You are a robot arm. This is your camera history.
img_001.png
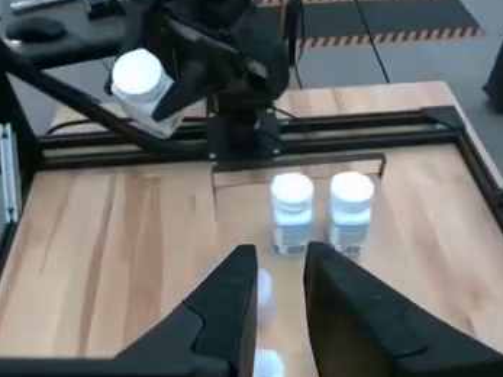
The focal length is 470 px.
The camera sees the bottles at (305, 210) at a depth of 46 cm.
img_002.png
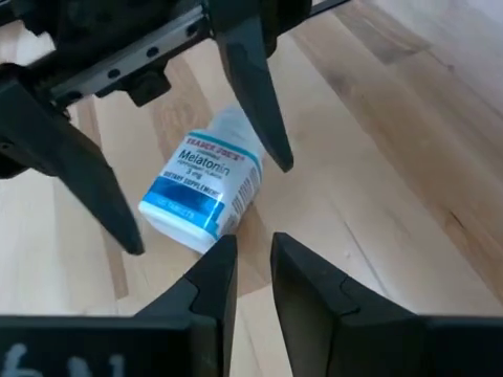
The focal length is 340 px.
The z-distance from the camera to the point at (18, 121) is 12 cm.
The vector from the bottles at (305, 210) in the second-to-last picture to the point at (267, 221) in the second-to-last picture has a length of 26 cm.
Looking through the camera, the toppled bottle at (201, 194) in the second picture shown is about 18 cm away.
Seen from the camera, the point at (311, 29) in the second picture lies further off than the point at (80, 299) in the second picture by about 10 cm.
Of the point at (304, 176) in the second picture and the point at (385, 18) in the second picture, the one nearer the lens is the point at (304, 176) in the second picture.
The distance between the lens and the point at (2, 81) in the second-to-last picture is 67 cm.
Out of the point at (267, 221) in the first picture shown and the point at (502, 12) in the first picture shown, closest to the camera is the point at (267, 221) in the first picture shown.
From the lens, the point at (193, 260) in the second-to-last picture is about 67 cm away.
